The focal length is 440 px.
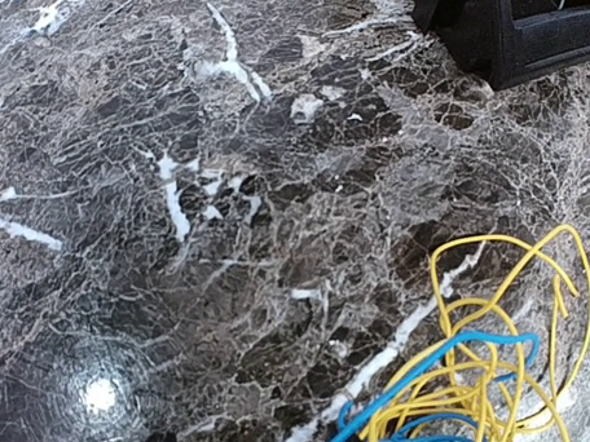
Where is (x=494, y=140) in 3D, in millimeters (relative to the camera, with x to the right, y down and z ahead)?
(95, -37, 194)

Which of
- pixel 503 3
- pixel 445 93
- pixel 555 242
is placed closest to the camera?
pixel 503 3

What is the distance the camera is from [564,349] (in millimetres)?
165

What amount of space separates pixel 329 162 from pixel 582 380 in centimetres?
15.1

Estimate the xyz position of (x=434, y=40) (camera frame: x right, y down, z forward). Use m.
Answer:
(0.074, -0.092, 0.210)

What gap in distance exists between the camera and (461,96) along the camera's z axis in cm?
20.0

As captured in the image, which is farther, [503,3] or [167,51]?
[167,51]

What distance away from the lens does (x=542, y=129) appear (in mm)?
197

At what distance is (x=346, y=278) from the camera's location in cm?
17.2

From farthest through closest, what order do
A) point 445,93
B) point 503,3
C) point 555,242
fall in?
point 445,93, point 555,242, point 503,3

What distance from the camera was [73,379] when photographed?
0.504 ft

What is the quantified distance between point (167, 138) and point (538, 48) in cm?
17.0

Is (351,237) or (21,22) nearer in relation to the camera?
(351,237)

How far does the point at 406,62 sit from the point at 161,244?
14.4 cm

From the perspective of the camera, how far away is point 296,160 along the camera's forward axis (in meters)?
0.186

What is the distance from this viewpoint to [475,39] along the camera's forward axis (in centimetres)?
18.2

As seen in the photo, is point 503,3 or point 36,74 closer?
point 503,3

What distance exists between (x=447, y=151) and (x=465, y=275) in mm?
56

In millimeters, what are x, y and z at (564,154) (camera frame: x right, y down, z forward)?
(136, -32, 194)

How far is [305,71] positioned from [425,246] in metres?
0.096

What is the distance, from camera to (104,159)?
183 millimetres

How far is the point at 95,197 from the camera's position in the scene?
0.177 m

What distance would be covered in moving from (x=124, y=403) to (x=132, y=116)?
0.411ft
